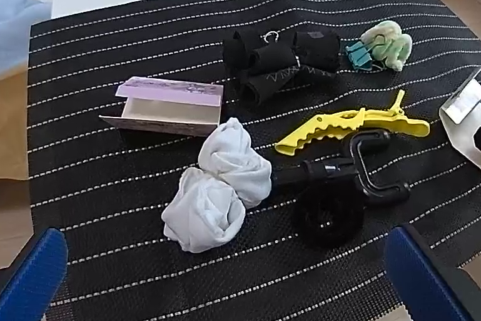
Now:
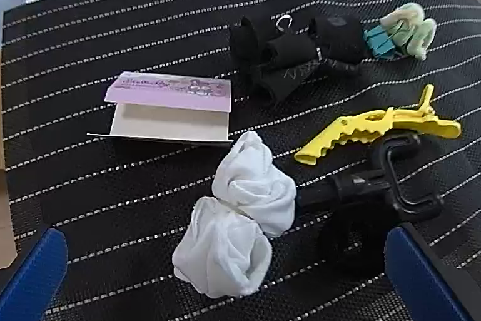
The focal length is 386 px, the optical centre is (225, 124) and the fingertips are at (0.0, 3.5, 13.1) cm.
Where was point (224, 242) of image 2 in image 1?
[203, 197]
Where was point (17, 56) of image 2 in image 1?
[42, 62]
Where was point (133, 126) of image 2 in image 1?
[140, 117]
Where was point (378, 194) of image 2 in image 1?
[347, 178]
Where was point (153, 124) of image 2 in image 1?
[157, 116]
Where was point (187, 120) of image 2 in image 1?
[184, 114]
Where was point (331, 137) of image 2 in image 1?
[307, 131]
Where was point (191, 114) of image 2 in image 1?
[187, 108]
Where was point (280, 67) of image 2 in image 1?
[263, 71]
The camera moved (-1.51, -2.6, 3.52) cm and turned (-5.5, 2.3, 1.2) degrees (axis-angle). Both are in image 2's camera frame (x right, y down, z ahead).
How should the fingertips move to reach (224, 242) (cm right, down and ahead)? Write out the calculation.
Match in image 1: (203, 197)
Lens distortion: small
Without the rotation = (203, 197) rotated by (5.5, -2.3, -1.2) degrees = (189, 160)
Parallax in y = 160 - 242 = -82 px
Pixels from centre = 160 - 124 = 36 px
Depth = (focal length * move down - pixels from centre * move ahead) / parallax = (386 * (-2.6) - 36 * 3.52) / (-82) = (-1003.6 - 126.72) / (-82) = -1130.32 / (-82) = 13.8 cm
Right of the camera ~ 0.0 cm
Down from the camera ~ 4.4 cm
From the fingertips = (right, down, depth) - fingertips = (0.0, 4.4, 13.8) - (0.0, 3.5, 13.1) = (0.0, 0.9, 0.7) cm
Is that point where the fingertips would close? maybe
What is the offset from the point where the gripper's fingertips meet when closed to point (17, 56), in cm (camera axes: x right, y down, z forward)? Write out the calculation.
Match in image 1: (42, 62)
Lens distortion: noticeable, but triangulation still works here
Without the rotation = (42, 62) rotated by (5.5, -2.3, -1.2) degrees = (17, 26)
Parallax in y = 26 - 56 = -30 px
Pixels from centre = 26 - 124 = -98 px
Depth = (focal length * move down - pixels from centre * move ahead) / parallax = (386 * (-2.6) - (-98) * 3.52) / (-30) = (-1003.6 - (-344.96)) / (-30) = -658.64 / (-30) = 22.0 cm
Right of the camera ~ -13.4 cm
Down from the camera ~ -4.3 cm
From the fingertips = (right, down, depth) - fingertips = (-13.4, -4.3, 22.0) - (0.0, 3.5, 13.1) = (-13.4, -7.8, 8.9) cm
Is that point where the fingertips would close? no
